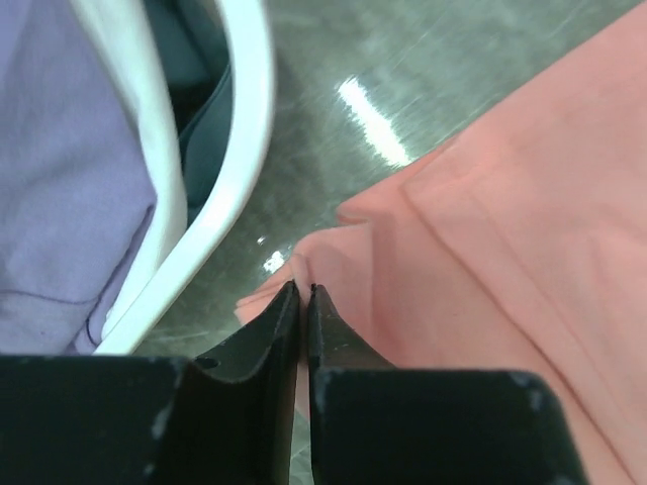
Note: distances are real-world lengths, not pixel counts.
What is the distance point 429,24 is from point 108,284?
7.04 inches

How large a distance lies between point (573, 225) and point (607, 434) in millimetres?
93

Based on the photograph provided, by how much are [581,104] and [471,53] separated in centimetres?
5.6

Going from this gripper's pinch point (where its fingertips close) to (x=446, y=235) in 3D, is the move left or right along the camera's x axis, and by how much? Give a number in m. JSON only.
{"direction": "right", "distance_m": 0.057}

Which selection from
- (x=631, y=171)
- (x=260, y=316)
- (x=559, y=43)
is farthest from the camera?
(x=559, y=43)

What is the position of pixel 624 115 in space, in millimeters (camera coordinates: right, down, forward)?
(116, -50, 150)

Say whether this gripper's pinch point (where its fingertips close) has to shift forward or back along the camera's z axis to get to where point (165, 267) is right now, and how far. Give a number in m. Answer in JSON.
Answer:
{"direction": "back", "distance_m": 0.028}

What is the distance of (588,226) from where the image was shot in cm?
15.4

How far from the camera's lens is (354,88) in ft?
0.63

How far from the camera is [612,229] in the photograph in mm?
153

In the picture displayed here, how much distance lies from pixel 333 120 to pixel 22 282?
14.5cm

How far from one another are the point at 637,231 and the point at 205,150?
17.1cm

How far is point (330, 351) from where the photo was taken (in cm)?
8.4

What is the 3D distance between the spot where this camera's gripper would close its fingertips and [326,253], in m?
0.02

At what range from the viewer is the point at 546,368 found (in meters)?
0.17

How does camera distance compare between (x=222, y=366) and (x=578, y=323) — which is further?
(x=578, y=323)

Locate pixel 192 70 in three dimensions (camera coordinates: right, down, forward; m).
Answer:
(-0.053, -0.072, 0.161)

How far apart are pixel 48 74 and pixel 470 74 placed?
0.17m

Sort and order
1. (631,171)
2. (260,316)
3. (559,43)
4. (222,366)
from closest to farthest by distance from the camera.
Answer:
1. (222,366)
2. (260,316)
3. (631,171)
4. (559,43)

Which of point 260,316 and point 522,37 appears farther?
point 522,37

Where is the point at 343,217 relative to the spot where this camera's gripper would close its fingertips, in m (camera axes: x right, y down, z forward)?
(0.016, -0.031, 0.047)

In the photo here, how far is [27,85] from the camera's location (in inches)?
4.44

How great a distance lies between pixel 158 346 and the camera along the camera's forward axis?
22.4 centimetres

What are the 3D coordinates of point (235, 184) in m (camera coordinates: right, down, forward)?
(-0.025, -0.018, 0.115)

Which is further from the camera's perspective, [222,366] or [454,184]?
[454,184]

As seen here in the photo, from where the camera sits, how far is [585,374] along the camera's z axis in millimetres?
160

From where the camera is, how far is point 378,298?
0.17 metres
